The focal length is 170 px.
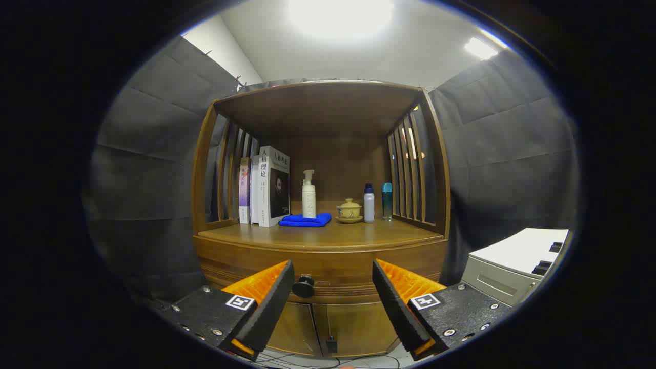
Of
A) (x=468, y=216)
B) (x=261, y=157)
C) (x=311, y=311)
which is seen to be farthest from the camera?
(x=468, y=216)

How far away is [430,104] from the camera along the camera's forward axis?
0.29 metres

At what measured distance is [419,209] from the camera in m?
0.40

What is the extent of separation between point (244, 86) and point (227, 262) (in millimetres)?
1746

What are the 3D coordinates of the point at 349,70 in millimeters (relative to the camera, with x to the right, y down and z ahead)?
(198, -1697, 1531)

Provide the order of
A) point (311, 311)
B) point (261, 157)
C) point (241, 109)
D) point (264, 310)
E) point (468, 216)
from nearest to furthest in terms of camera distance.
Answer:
point (264, 310)
point (311, 311)
point (241, 109)
point (261, 157)
point (468, 216)

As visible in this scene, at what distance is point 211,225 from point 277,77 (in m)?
2.37

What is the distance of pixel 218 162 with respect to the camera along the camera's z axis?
84.3 cm

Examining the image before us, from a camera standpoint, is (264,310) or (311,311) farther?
(311,311)

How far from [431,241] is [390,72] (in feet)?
7.36

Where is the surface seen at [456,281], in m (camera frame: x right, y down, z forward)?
(0.869, 0.728, 0.756)

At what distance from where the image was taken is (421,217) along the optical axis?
1.273 feet

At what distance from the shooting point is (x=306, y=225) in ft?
1.50

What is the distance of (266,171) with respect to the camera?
0.45 m

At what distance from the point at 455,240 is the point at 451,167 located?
56.8cm

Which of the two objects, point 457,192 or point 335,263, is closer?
point 335,263

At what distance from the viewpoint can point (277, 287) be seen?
3.72 inches

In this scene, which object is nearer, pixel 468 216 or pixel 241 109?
pixel 241 109

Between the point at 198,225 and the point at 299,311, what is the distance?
0.30 meters

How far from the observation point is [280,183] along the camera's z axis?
527 millimetres

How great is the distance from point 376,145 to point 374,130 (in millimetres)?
85

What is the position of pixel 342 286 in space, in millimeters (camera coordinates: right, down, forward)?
(16, 196, 255)

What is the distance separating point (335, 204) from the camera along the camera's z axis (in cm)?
61.7
